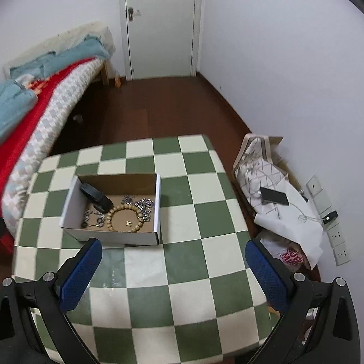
which is deeper the black case @ (96, 197) or the open white cardboard box @ (116, 237)
Tell me briefly.
The black case.

what is distance between the open white cardboard box @ (116, 237) and the phone @ (274, 196)
Tell me briefly.
About 25.7 inches, straight-line.

depth of point (28, 180)
Tell me briefly.
Around 15.5 inches.

What's the camera-distance offset of point (225, 49) beyond point (41, 104)? Tell me briefly.
The gap is 22.6 inches.

please estimate depth for the phone @ (274, 196)
Tell me briefly.
Approximately 26.3 inches.

Point (90, 156) or point (210, 98): which one is farther away from the camera? Tell me briefly.
I'd go with point (210, 98).

I need the actual distance from point (225, 49) to the black case @ (96, 197), not the on-screen one. Tell me briefly.
Roughly 62.8 inches.

